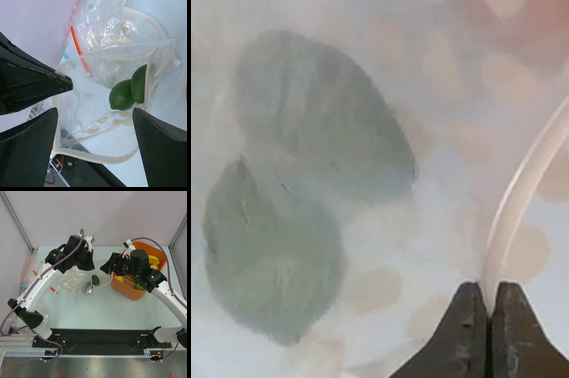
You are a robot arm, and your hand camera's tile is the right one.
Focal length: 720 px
Prompt: Tell me: the spot at (478, 289) or the spot at (568, 200), which is nearer the camera? Use a full sentence.
Response: In the depth comparison of the spot at (478, 289) and the spot at (568, 200), the closer one is the spot at (478, 289).

Prompt: If I'm looking through this camera, how far away is the spot at (210, 86)? Use a full sentence.
Response: The distance between the lens and the spot at (210, 86) is 16.9 in.

Prompt: what is distance of the spot at (537, 373) to the camera
Use a full sentence.
Response: In this image, the depth of the spot at (537, 373) is roughly 3.7 in.

Prompt: Could you check if the spot at (261, 198) is closer to the camera than 7 in? Write 1 for yes and 0 for no.
Response: 0

Prompt: Is the spot at (226, 129) nearer to the camera than the spot at (476, 312), or the other way round? Use a full sentence.
Response: The nearer to the camera, of the spot at (476, 312) and the spot at (226, 129), is the spot at (476, 312).

Prompt: Estimate how far the spot at (226, 129) lies from the spot at (568, 200) in the physical scene. Use a full sentence.
Response: Taking depth into account, the spot at (568, 200) and the spot at (226, 129) are 8.8 in apart.

